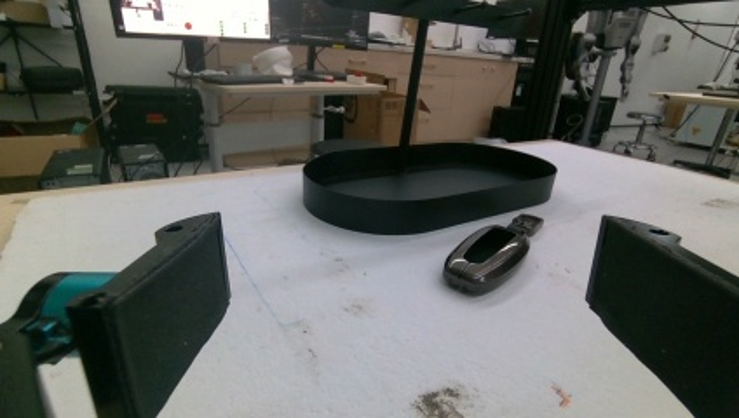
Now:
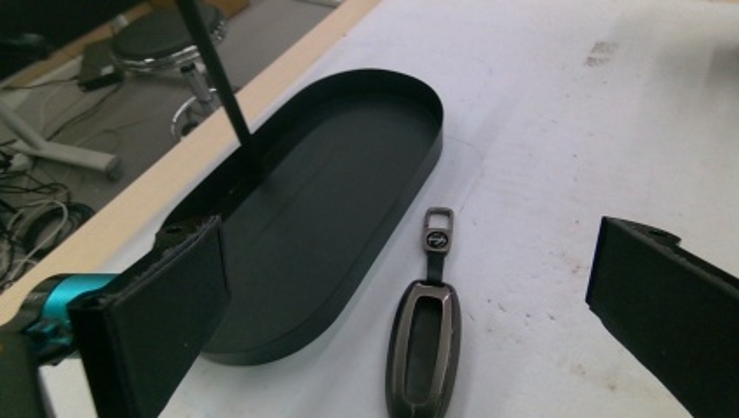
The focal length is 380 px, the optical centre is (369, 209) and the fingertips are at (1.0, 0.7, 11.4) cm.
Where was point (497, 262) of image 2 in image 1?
[573, 252]
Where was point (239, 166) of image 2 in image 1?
[390, 160]
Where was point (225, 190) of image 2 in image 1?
[373, 169]
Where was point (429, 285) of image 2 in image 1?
[507, 231]
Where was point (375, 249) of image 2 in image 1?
[469, 217]
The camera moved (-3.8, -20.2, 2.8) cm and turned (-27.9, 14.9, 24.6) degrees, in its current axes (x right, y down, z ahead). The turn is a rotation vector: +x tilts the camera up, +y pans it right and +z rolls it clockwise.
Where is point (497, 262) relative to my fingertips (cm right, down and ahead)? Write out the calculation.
In image 1: (573, 252)
Lens distortion: small
With the camera's turn undone = (573, 252) rotated by (27.9, -14.9, -24.6) degrees = (435, -3)
Shift in y = -3 − 262 = -265 px
Pixels from centre = -3 − 209 = -212 px
Depth = (focal length × move down − pixels from centre × move ahead) / shift = (380 × (-20.2) − (-212) × 2.8) / (-265) = (-7676 − (-593.6)) / (-265) = -7082.4 / (-265) = 26.7 cm
Right of the camera = (x − centre x) × depth / focal length = (497 − 369) × 26.7 / 380 = 9.0 cm
Down from the camera = (y − centre y) × depth / focal length = (262 − 209) × 26.7 / 380 = 3.7 cm
From the fingertips = (right, down, depth) − fingertips = (9.0, 3.7, 26.7) − (1.0, 0.7, 11.4) = (8.0, 3.0, 15.3) cm
Between the fingers? no
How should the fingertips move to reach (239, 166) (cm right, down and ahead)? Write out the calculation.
In image 1: (390, 160)
Lens distortion: small
With the camera's turn undone = (390, 160) rotated by (27.9, -14.9, -24.6) degrees = (210, -40)
Shift in y = -40 − 166 = -206 px
Pixels from centre = -40 − 209 = -249 px
Depth = (focal length × move down − pixels from centre × move ahead) / shift = (380 × (-20.2) − (-249) × 2.8) / (-206) = (-7676 − (-697.2)) / (-206) = -6978.8 / (-206) = 33.9 cm
Right of the camera = (x − centre x) × depth / focal length = (239 − 369) × 33.9 / 380 = -11.6 cm
Down from the camera = (y − centre y) × depth / focal length = (166 − 209) × 33.9 / 380 = -3.8 cm
From the fingertips = (right, down, depth) − fingertips = (-11.6, -3.8, 33.9) − (1.0, 0.7, 11.4) = (-12.6, -4.5, 22.5) cm
Between the fingers? no
